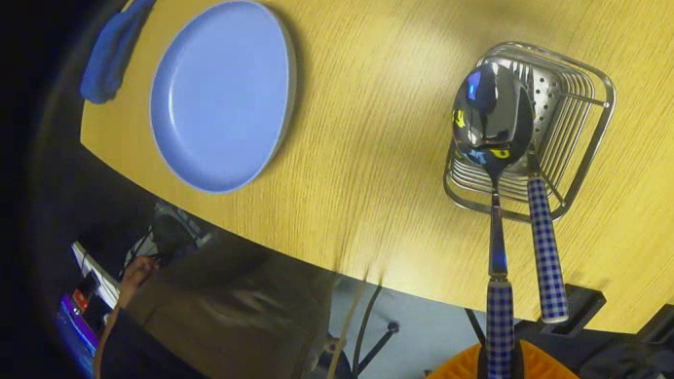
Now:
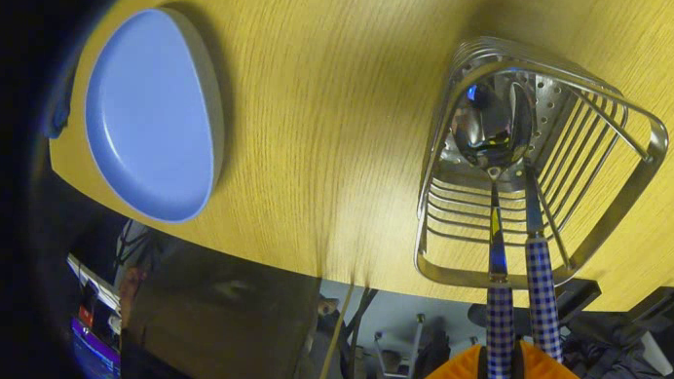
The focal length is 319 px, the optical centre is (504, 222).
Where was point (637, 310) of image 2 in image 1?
[645, 331]
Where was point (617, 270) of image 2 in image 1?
[620, 280]
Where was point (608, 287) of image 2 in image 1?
[613, 301]
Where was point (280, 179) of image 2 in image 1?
[324, 166]
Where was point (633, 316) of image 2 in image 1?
[641, 338]
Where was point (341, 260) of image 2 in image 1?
[363, 253]
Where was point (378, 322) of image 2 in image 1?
[384, 376]
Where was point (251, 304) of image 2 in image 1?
[263, 306]
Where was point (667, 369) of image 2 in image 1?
out of view
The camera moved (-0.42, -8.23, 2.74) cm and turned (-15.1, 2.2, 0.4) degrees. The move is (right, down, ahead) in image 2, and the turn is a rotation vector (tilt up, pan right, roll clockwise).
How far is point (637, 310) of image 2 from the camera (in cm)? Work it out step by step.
In image 1: (645, 331)
Lens distortion: too large to triangulate
Depth: about 43.0 cm
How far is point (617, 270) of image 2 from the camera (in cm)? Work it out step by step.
In image 1: (620, 280)
Lens distortion: too large to triangulate
Depth: about 35.1 cm
